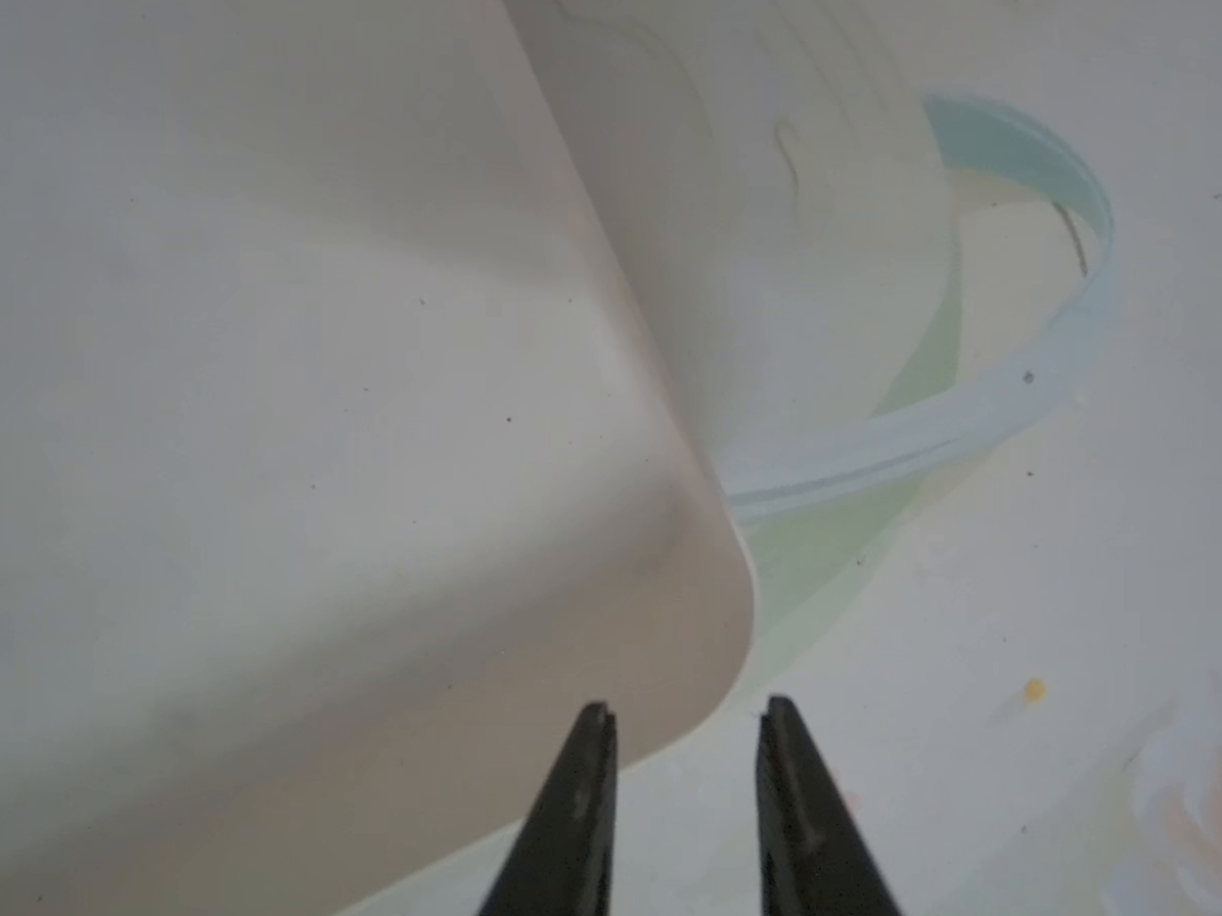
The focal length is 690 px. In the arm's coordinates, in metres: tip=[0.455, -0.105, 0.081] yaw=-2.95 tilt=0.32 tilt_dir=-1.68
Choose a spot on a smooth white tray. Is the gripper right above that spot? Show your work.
Smooth white tray: pixel (227, 499)
Spot straight below the gripper: (670, 553)
Offset right in the image ≈ -0.094 m
Offset up in the image ≈ 0.013 m
Image right, in the arm's axes = (cos(yaw), sin(yaw)) = (cos(-2.95), sin(-2.95)) = (-0.982, -0.190)
Image up, in the arm's axes = (-sin(yaw), cos(yaw)) = (0.190, -0.982)
Move = offset right × image right + offset up × image up = -0.094 × (-0.982, -0.190) + 0.013 × (0.190, -0.982) = (0.095, 0.005) m
Target = tip + move = (0.455, -0.105) + (0.095, 0.005) = (0.550, -0.100) m
Distance to move = √(0.095² + 0.005²) = 0.095 m
Lined up (within 0.02 m)? 0.095 ≥ 0.02, so no
